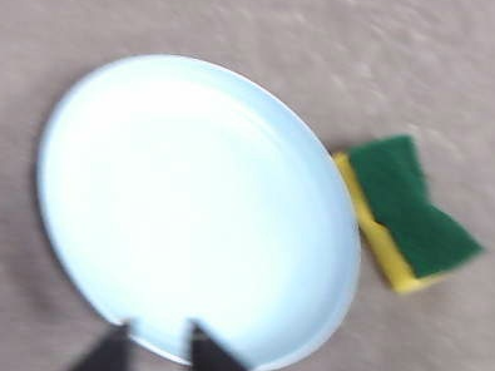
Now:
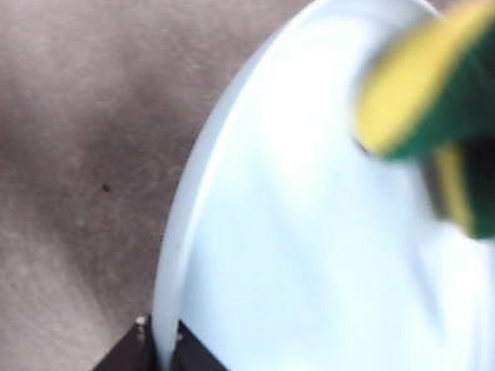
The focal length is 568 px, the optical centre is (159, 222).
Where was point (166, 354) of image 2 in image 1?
on the gripper
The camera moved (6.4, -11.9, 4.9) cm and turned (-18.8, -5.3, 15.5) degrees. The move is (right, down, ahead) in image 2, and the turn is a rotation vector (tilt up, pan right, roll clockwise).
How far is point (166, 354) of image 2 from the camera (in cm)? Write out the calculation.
Match in image 1: it moves with the camera, so can't triangulate
Estimated depth ~ 11.3 cm
